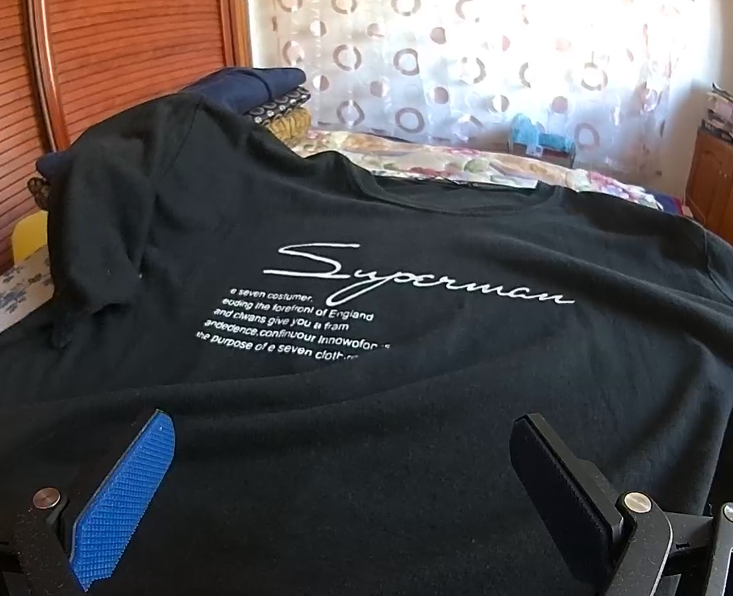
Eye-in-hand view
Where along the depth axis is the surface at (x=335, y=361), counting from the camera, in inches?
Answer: It's roughly 7.5 in from the lens.
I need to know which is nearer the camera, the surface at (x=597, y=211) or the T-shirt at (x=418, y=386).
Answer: The T-shirt at (x=418, y=386) is nearer.
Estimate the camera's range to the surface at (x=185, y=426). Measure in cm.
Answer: Approximately 15.5 cm.
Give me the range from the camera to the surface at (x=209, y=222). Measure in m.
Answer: I'd say 0.273 m.
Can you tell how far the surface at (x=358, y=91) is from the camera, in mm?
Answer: Roughly 1963 mm from the viewpoint.
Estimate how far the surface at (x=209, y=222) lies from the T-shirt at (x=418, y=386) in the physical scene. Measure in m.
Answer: Looks like 0.192 m.
